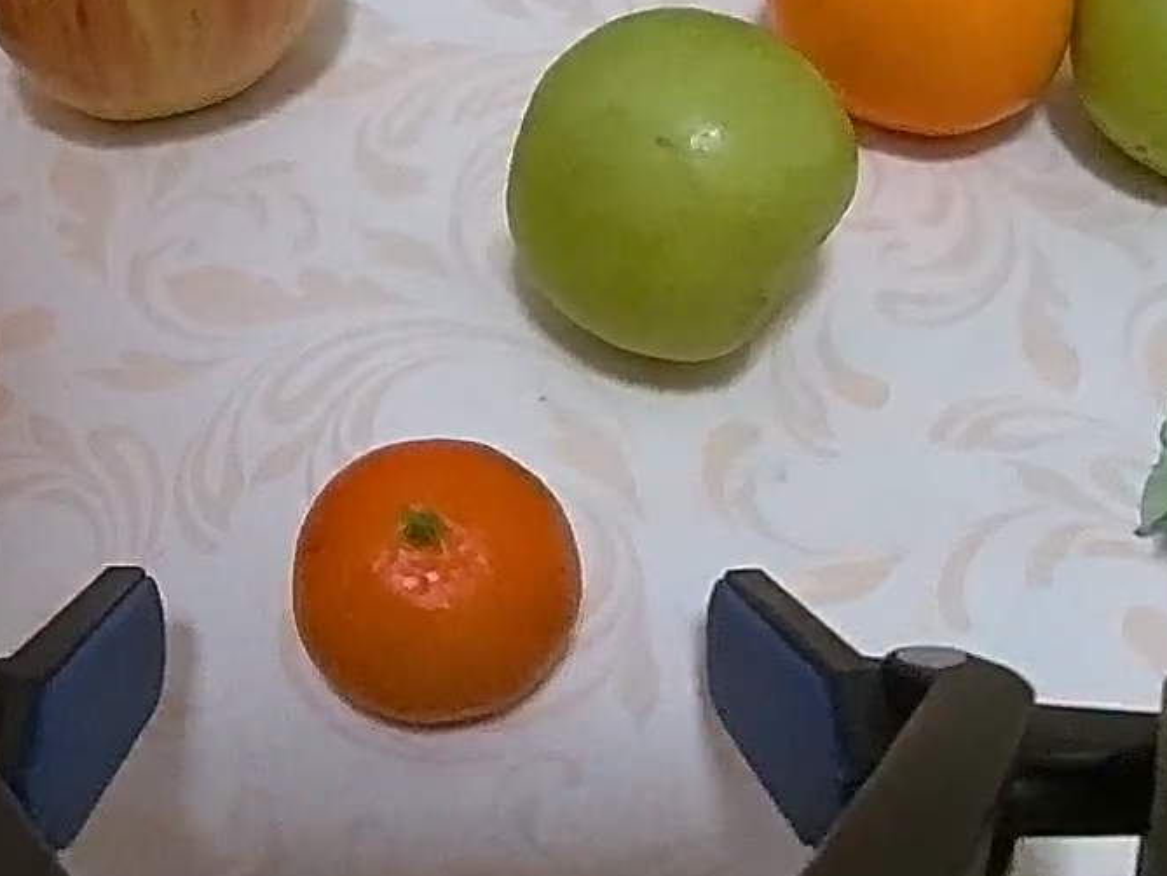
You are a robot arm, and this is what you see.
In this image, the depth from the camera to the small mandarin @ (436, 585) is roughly 14 cm.
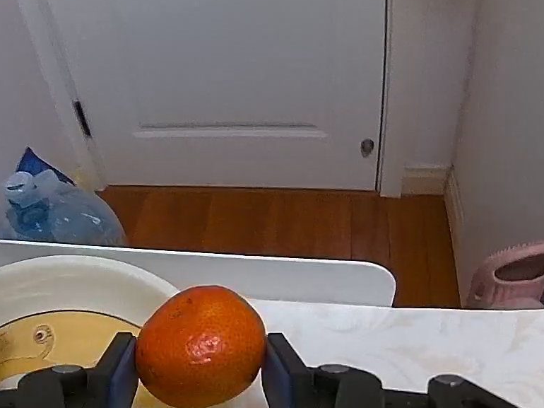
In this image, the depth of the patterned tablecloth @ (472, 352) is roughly 24 cm.
